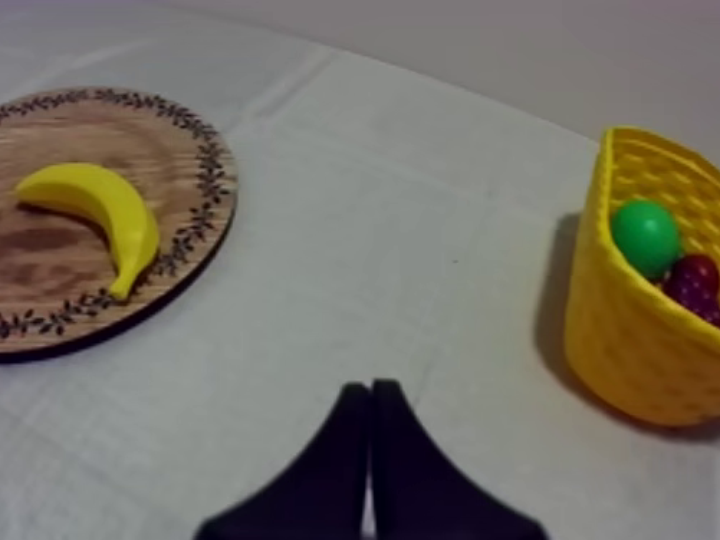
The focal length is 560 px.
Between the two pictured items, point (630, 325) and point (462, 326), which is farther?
point (462, 326)

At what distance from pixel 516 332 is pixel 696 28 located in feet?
1.344

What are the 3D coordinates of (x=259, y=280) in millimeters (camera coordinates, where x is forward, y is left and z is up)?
(353, 64, -7)

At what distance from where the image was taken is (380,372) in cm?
32.1

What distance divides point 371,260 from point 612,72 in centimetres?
37.5

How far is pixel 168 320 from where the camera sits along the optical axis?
0.317m

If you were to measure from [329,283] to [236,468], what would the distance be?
142 mm

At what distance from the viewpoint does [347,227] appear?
1.320 ft

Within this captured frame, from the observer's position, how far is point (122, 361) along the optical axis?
11.45 inches

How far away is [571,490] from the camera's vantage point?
0.284 meters

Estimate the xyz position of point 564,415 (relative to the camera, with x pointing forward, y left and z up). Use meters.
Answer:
(0.321, -0.125, -0.090)

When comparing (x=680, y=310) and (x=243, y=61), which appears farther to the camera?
(x=243, y=61)

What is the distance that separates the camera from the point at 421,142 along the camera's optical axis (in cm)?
50.5

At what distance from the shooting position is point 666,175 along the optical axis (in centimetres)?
41.0

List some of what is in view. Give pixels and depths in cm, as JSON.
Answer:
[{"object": "yellow basket", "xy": [643, 346], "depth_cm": 28.2}, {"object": "yellow banana", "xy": [97, 203], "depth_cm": 33.6}, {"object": "green fruit", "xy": [645, 233], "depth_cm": 38.8}]

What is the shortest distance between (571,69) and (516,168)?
160 mm

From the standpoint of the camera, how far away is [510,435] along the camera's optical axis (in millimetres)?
304

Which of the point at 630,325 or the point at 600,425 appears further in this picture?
the point at 600,425
